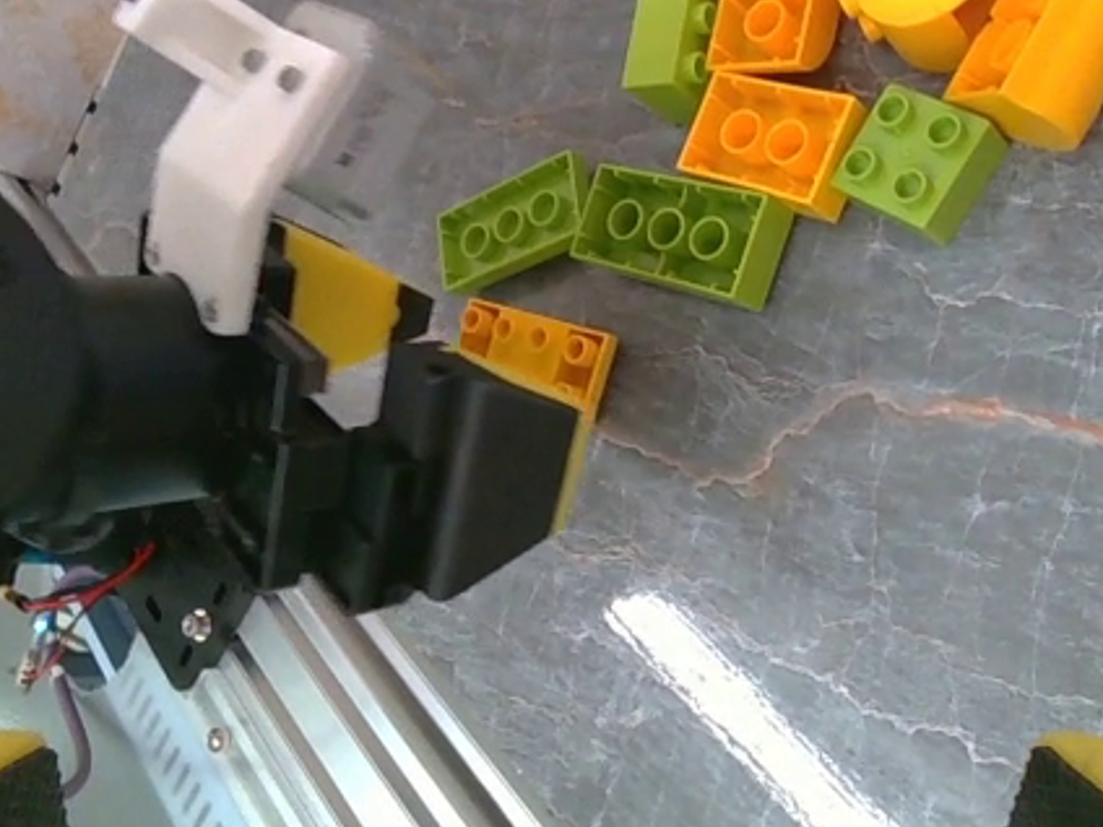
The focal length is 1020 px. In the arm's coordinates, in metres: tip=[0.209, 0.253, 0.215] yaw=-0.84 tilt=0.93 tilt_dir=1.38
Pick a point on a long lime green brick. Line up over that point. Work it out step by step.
Long lime green brick: pixel (688, 235)
Spot straight below the gripper: (1058, 695)
Offset right in the picture ≈ -0.083 m
Offset up in the picture ≈ 0.134 m
Picture right, in the arm's axes = (cos(yaw), sin(yaw)) = (cos(-0.84), sin(-0.84)) = (0.667, -0.745)
Picture up, in the arm's axes = (-sin(yaw), cos(yaw)) = (0.745, 0.667)
Move = offset right × picture right + offset up × picture up = -0.083 × (0.667, -0.745) + 0.134 × (0.745, 0.667) = (0.044, 0.151) m
Goal = tip + move = (0.209, 0.253) + (0.044, 0.151) = (0.253, 0.404) m
Length of the move = √(0.044² + 0.151²) = 0.157 m
Lined up already (within 0.02 m)? 0.157 ≥ 0.02, so no
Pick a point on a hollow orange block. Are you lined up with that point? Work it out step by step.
Hollow orange block: pixel (773, 139)
Spot straight below the gripper: (1058, 695)
Offset right in the picture ≈ -0.052 m
Offset up in the picture ≈ 0.154 m
Picture right, in the arm's axes = (cos(yaw), sin(yaw)) = (cos(-0.84), sin(-0.84)) = (0.667, -0.745)
Picture up, in the arm's axes = (-sin(yaw), cos(yaw)) = (0.745, 0.667)
Move = offset right × picture right + offset up × picture up = -0.052 × (0.667, -0.745) + 0.154 × (0.745, 0.667) = (0.080, 0.141) m
Goal = tip + move = (0.209, 0.253) + (0.080, 0.141) = (0.289, 0.394) m
Length of the move = √(0.080² + 0.141²) = 0.162 m
Lined up (within 0.02 m)? 0.162 ≥ 0.02, so no
